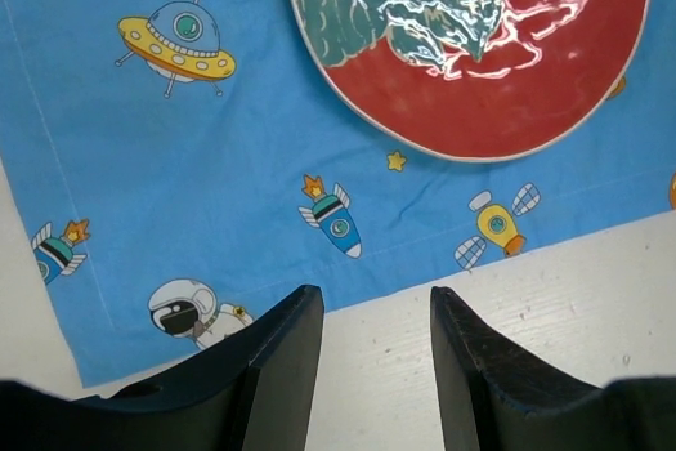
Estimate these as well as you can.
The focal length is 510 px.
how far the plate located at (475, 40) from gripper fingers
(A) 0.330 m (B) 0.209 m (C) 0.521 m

(B)

